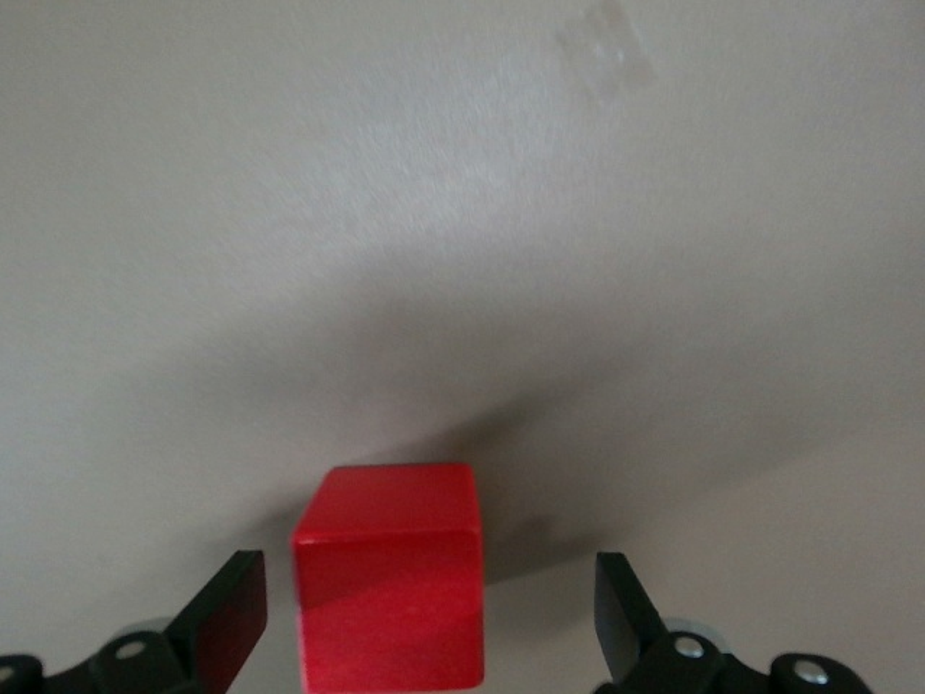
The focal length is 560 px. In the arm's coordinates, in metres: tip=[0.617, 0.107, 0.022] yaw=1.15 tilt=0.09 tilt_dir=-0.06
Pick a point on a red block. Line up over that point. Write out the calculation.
Red block: at (388, 576)
Spot straight below the gripper: (431, 565)
Error right in the image ~ -0.010 m
Error up in the image ~ 0.011 m
Image right, in the arm's axes = (cos(yaw), sin(yaw)) = (cos(1.15), sin(1.15)) = (0.408, 0.913)
Image up, in the arm's axes = (-sin(yaw), cos(yaw)) = (-0.913, 0.408)
Move = error right * image right + error up * image up = -0.010 * (0.408, 0.913) + 0.011 * (-0.913, 0.408) = (-0.014, -0.005) m
New position = tip + move = (0.617, 0.107) + (-0.014, -0.005) = (0.603, 0.102) m
Distance to move = sqrt((-0.014)**2 + (-0.005)**2) = 0.015 m
Lined up before the move (within 0.02 m)? 0.015 < 0.02, so yes
